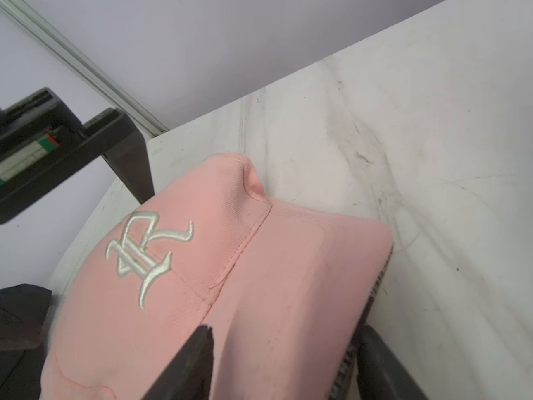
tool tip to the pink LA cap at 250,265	8 cm
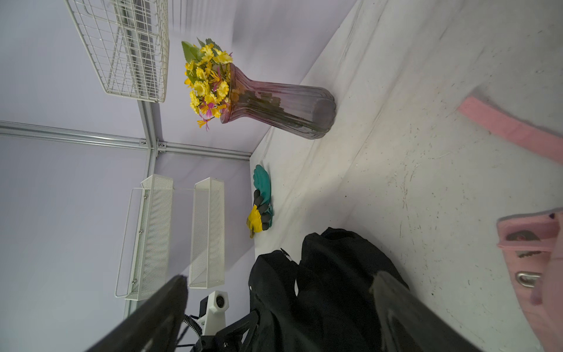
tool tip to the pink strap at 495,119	25 cm
